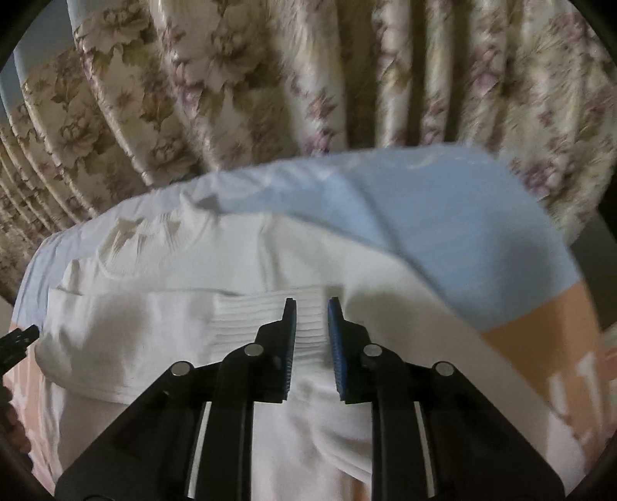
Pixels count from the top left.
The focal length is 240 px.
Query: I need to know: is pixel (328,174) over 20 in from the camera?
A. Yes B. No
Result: B
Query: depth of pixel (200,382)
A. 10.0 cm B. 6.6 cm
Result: B
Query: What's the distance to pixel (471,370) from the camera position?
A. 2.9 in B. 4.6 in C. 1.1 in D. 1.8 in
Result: B
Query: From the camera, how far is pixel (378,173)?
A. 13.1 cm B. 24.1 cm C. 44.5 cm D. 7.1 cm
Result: B
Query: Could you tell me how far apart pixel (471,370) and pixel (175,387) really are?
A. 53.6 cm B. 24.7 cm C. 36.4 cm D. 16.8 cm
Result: D
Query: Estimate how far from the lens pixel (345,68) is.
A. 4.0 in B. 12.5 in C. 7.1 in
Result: B
